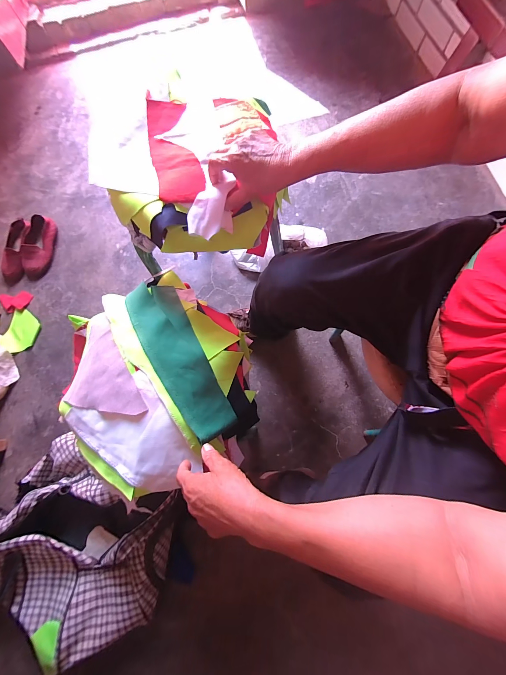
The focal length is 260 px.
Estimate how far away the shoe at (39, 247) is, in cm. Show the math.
Opposite edges: (44, 216), (31, 280)
Physical span parallel to the image plane: about 21.7 cm
Apparent span = sqrt((44 - 31)^2 + (280 - 216)^2) = 65 px
Distance = focal length * physical span / apparent span = 260 * 21.7 / 65 = 86.8 cm
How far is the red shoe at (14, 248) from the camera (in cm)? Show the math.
Opposite edges: (17, 219), (10, 286)
Physical span parallel to the image plane: about 22.2 cm
Apparent span = sqrt((17 - 10)^2 + (286 - 219)^2) = 67 px
Distance = focal length * physical span / apparent span = 260 * 22.2 / 67 = 86.1 cm
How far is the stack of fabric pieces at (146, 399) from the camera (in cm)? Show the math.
Opposite edges: (108, 295), (223, 453)
Physical span parallel to the image plane: about 35.9 cm
Apparent span = sqrt((223 - 108)^2 + (453 - 295)^2) = 195 px
Distance = focal length * physical span / apparent span = 260 * 35.9 / 195 = 47.9 cm
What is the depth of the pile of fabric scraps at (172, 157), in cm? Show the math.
Opposite edges: (88, 137), (276, 137)
Physical span parallel to the image plane: about 32.5 cm
Apparent span = 276 - 88 = 188 px
Distance = focal length * physical span / apparent span = 260 * 32.5 / 188 = 44.9 cm
